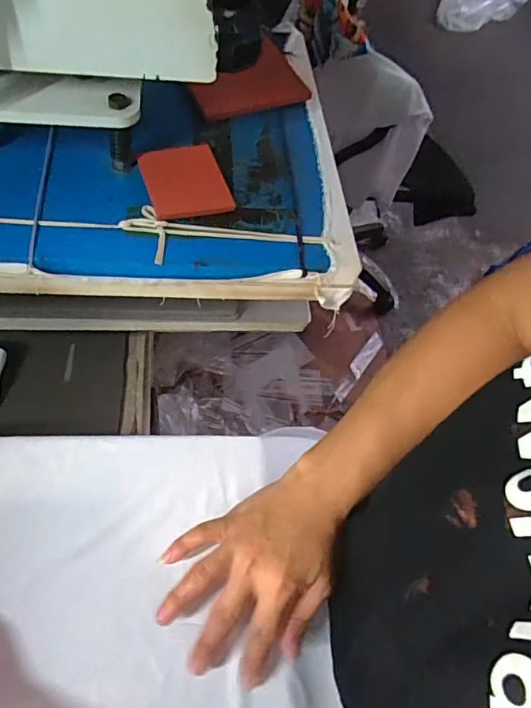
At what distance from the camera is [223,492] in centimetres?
45.4

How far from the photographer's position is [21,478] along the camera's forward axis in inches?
16.21

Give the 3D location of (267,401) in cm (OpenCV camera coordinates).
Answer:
(-0.8, 14.0, 147.0)

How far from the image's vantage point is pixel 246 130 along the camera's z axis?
0.54 m

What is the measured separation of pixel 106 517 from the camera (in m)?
0.42

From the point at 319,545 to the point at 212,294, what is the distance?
24.3 cm

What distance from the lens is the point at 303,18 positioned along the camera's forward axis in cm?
106.1

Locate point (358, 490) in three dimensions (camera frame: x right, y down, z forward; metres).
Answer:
(0.069, 0.107, 0.394)

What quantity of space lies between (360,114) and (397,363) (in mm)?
806

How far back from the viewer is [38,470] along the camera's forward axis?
41.9 cm

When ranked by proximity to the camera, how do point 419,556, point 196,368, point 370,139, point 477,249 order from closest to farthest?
point 419,556 < point 370,139 < point 196,368 < point 477,249

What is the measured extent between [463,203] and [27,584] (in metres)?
1.32

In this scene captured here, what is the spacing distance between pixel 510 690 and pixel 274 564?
0.19 metres

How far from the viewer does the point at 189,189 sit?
46.5 centimetres

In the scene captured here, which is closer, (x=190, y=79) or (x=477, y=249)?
(x=190, y=79)

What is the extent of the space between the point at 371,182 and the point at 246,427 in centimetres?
72.3

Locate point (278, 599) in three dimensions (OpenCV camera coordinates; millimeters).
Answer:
(6, 183, 363)

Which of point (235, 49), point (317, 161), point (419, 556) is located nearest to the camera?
point (419, 556)

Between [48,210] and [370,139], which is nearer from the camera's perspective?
[48,210]

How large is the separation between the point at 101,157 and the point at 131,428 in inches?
11.92

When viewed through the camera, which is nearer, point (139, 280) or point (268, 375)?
point (139, 280)

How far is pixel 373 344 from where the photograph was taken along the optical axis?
65.44 inches

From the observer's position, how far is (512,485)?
0.787 ft
